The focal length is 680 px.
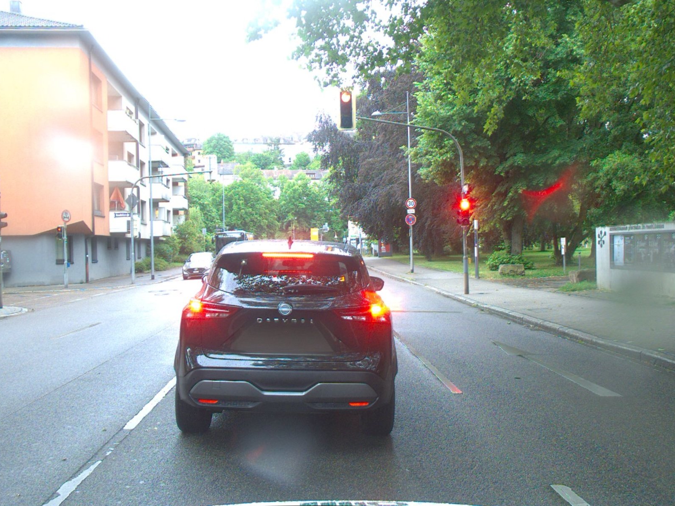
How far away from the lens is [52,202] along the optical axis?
108ft

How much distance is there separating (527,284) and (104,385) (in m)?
21.0

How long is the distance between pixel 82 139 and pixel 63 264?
6.00 m

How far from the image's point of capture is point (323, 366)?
5.08 metres

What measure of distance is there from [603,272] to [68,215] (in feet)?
77.0

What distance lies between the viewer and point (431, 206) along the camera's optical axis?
55.4m

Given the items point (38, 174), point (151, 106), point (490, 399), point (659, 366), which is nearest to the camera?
point (490, 399)

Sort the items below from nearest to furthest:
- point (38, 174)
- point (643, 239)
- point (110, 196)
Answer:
1. point (643, 239)
2. point (38, 174)
3. point (110, 196)

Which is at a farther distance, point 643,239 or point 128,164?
point 128,164

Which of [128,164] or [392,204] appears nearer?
[128,164]

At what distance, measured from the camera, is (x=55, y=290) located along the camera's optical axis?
31.0 metres

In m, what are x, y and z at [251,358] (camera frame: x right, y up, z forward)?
(-0.65, -0.76, 5.13)

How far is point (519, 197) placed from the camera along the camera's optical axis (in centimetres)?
3342

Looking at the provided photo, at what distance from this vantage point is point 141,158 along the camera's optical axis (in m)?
48.7

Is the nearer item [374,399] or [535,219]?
[374,399]

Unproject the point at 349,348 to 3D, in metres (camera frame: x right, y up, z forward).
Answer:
(0.09, -0.69, 5.18)

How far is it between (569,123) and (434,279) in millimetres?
12807

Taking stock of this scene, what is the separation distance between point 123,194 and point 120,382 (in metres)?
36.9

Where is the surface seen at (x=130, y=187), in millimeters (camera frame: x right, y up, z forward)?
(-13069, 3950, 42726)

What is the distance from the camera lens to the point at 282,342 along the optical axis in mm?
5103

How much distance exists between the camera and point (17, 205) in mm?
32694

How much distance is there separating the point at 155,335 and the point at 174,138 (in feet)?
180

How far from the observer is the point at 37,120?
108 feet
